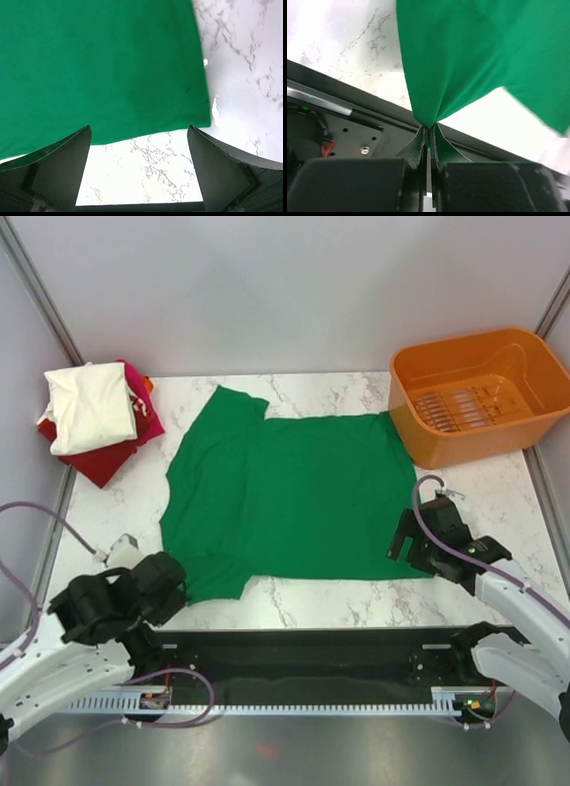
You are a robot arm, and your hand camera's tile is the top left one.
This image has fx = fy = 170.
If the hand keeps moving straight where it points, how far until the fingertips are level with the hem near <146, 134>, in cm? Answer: around 2.6 cm
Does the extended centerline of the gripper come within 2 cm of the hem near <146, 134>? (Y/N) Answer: N
